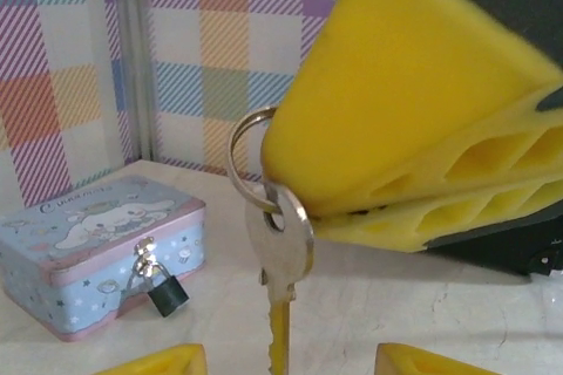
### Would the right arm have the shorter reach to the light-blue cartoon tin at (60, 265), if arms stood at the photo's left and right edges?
no

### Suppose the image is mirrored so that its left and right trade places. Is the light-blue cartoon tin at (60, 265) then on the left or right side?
right

